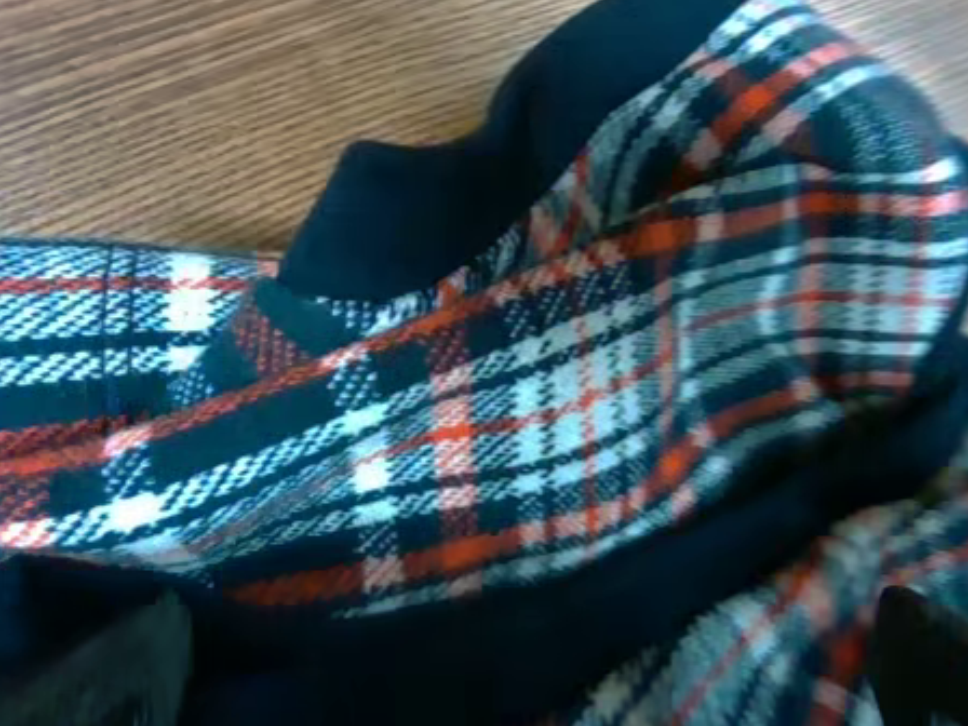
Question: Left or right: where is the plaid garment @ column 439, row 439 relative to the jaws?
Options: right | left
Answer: left

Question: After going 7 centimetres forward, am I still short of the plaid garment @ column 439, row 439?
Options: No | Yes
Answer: No

